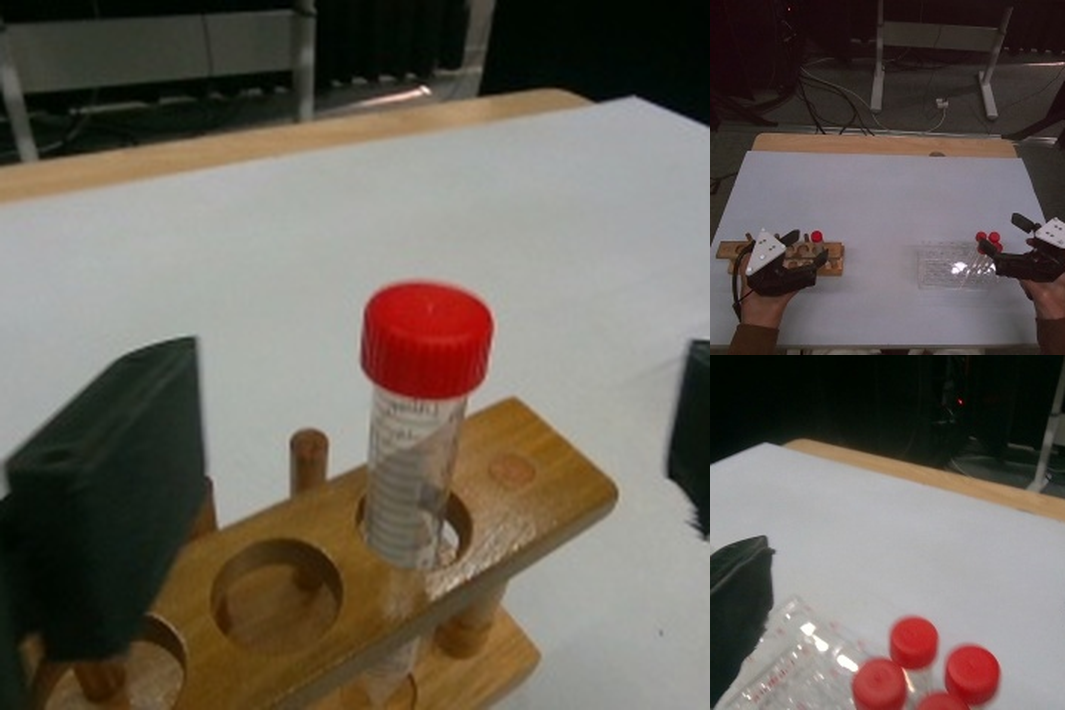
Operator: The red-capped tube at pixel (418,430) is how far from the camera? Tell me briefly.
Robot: About 10.5 cm.
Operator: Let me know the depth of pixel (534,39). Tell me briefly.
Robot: Close to 139.8 cm.
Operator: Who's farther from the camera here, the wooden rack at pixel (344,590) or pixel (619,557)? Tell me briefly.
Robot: pixel (619,557)
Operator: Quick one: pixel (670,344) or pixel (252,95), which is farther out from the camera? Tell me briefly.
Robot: Looks like pixel (252,95).
